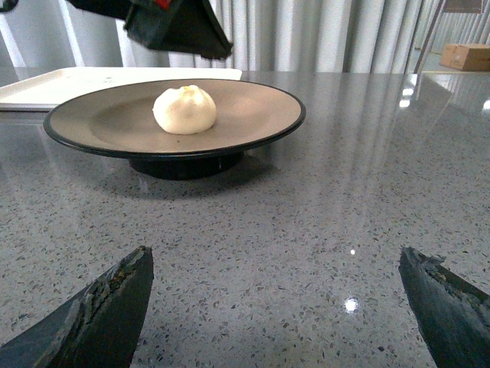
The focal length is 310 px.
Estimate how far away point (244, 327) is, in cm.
13.7
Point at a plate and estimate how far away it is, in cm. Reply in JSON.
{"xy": [111, 122], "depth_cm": 29.5}
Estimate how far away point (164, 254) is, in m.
0.179
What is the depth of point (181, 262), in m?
0.173
